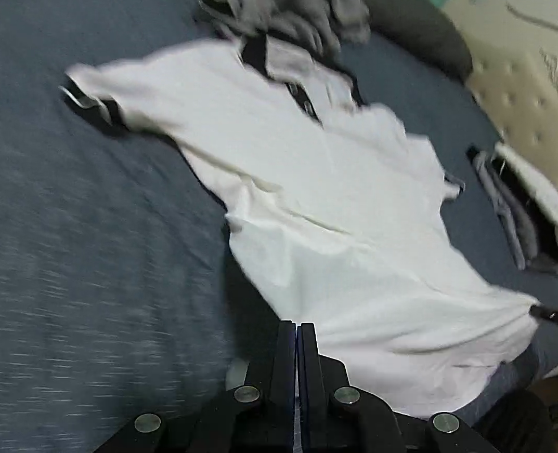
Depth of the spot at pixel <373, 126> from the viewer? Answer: around 52.6 cm
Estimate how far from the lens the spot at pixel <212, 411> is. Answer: around 6.7 cm
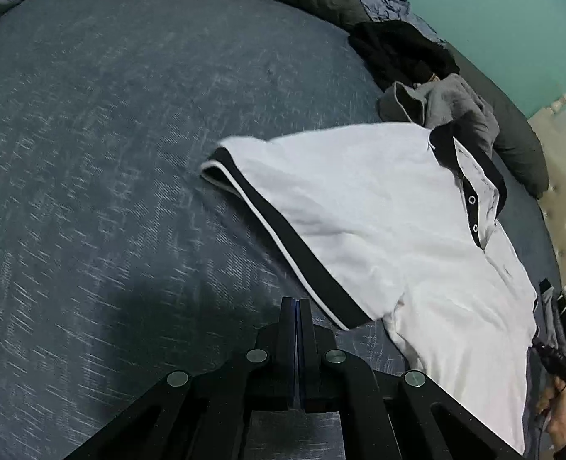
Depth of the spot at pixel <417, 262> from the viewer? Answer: around 20.2 cm
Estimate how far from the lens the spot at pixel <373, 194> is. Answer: around 21.4 cm
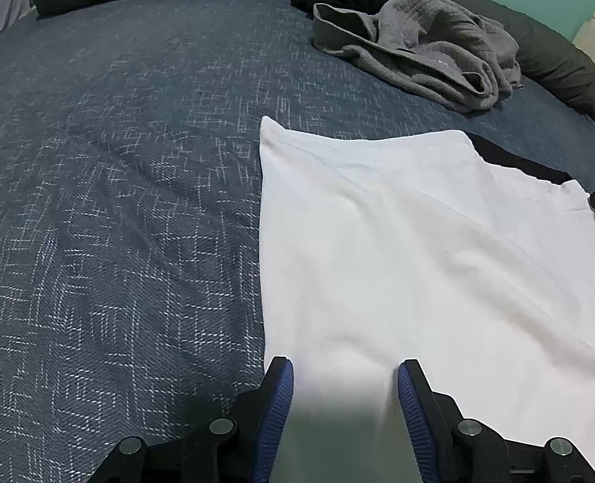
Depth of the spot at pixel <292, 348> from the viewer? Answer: around 12.2 cm
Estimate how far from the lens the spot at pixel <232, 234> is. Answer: around 14.9 cm
